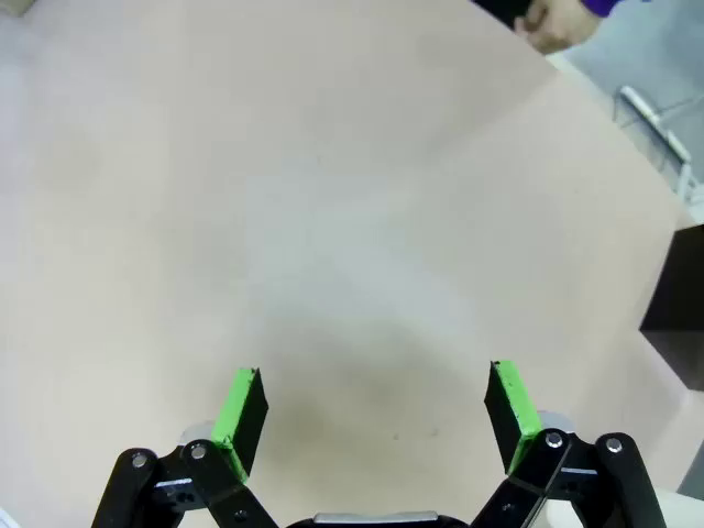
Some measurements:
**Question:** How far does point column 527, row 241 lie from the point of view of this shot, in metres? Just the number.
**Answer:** 0.272

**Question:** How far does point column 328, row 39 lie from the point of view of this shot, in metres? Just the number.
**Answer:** 0.270

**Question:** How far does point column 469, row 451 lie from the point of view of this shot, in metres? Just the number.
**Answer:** 0.254

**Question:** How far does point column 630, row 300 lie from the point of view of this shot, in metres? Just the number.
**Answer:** 0.280

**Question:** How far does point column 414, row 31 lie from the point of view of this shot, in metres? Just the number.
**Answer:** 0.278

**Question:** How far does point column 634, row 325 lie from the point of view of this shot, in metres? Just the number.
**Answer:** 0.279

